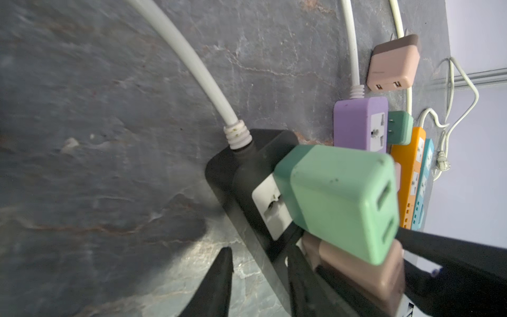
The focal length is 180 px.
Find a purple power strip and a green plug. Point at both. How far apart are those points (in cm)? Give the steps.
Purple power strip: pixel (360, 116), depth ≈ 15.8 cm
Green plug: pixel (337, 184), depth ≈ 6.6 cm
Gap across the image ≈ 7.5 cm
Depth gap = 15.8 − 6.6 = 9.2 cm
Total distance = √(gap across the image² + depth gap²) = √(7.5² + 9.2²) = 11.9 cm
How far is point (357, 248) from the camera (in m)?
0.073
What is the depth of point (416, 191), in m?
0.304
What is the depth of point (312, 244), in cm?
10.6
